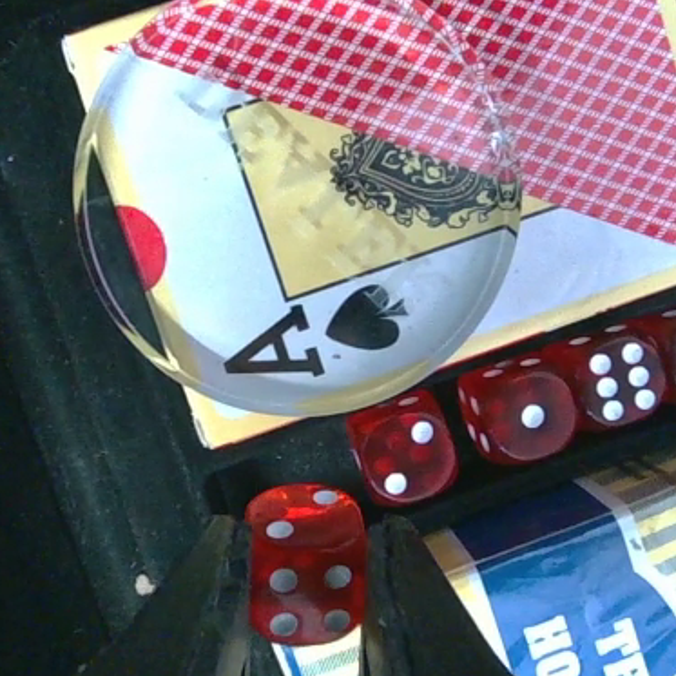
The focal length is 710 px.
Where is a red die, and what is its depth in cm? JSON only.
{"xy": [309, 553], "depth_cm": 8.9}
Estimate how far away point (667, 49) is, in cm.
10.8
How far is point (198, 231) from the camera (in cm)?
10.1
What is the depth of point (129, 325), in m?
0.101
